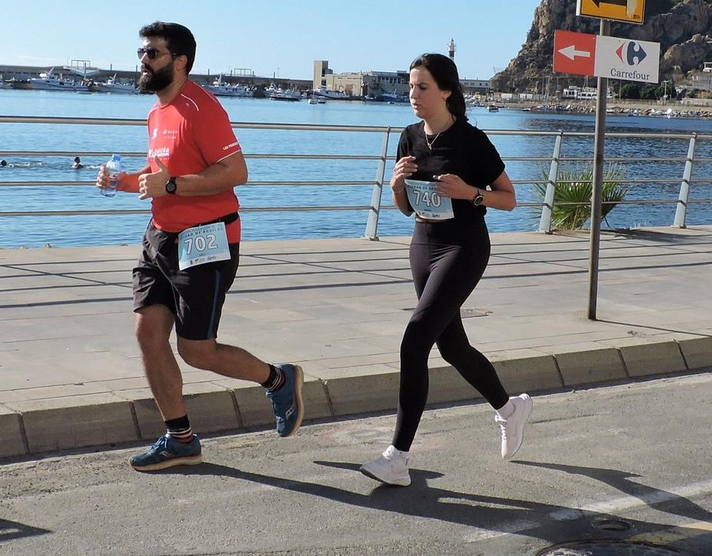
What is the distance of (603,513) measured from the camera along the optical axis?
5.40m

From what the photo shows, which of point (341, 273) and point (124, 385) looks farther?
point (341, 273)

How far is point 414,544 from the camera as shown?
4910 millimetres

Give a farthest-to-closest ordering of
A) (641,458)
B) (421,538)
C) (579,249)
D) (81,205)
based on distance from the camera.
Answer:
1. (81,205)
2. (579,249)
3. (641,458)
4. (421,538)

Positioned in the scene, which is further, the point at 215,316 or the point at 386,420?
the point at 386,420

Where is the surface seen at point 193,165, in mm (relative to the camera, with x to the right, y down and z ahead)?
(-672, -463, 5472)

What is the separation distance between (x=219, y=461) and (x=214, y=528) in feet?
3.30

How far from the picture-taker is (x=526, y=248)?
14001mm

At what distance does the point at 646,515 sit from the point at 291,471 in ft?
4.95

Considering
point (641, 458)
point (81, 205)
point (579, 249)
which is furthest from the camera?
point (81, 205)

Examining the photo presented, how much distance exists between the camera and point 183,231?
5445mm

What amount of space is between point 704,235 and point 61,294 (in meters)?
9.30

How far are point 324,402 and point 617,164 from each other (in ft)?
38.1

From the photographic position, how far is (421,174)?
580cm

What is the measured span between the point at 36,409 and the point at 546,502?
2.30 metres

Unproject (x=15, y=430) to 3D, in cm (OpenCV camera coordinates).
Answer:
(-152, 68, 594)

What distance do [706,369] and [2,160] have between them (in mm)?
45038

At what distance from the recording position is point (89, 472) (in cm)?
569

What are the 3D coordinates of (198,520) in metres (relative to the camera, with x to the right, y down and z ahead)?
(-0.60, 0.91, 5.07)

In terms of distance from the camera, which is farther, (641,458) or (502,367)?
(502,367)

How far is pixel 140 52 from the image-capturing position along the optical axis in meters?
5.46

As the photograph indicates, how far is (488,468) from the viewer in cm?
605

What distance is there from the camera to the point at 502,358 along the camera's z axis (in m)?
7.93
